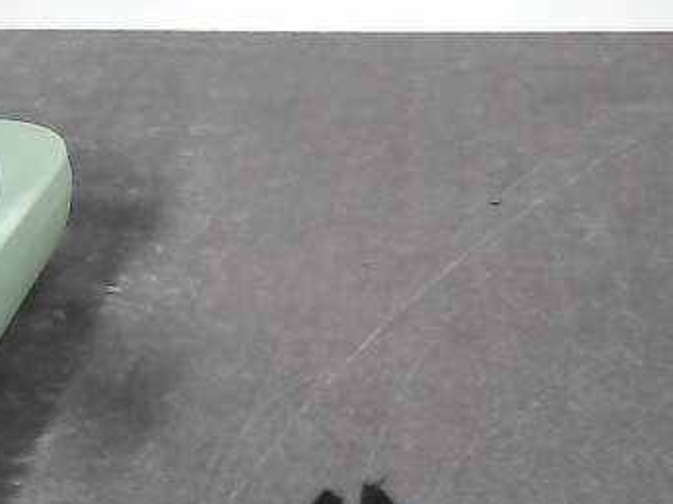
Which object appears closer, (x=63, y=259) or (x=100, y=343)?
(x=100, y=343)

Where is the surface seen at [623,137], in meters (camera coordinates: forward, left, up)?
(0.524, -0.170, 0.068)

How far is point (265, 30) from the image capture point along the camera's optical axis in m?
0.707

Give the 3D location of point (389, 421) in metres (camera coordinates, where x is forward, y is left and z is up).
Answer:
(0.308, -0.019, -0.060)

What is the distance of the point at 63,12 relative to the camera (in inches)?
27.94

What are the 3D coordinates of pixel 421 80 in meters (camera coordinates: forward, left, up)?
(0.611, -0.058, 0.117)

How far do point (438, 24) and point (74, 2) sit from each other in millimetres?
285

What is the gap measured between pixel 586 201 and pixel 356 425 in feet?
0.689

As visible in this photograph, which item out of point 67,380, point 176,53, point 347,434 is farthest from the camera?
point 176,53

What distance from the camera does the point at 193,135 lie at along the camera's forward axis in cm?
53.1

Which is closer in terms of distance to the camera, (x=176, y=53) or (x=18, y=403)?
(x=18, y=403)

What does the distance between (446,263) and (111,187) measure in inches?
7.37

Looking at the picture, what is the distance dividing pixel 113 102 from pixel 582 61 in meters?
0.330

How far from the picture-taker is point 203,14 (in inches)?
27.71

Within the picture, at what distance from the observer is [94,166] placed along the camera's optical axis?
0.492 m

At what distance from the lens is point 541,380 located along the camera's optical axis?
1.074ft

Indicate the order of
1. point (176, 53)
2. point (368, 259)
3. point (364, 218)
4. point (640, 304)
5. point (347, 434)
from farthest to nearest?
1. point (176, 53)
2. point (364, 218)
3. point (368, 259)
4. point (640, 304)
5. point (347, 434)

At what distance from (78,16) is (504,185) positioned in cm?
40.7

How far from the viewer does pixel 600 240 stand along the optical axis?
1.375 ft

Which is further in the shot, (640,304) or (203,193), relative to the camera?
(203,193)

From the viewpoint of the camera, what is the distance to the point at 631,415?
30.9 centimetres

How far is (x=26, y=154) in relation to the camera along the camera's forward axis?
37.0 centimetres

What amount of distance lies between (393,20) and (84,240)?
36.6cm
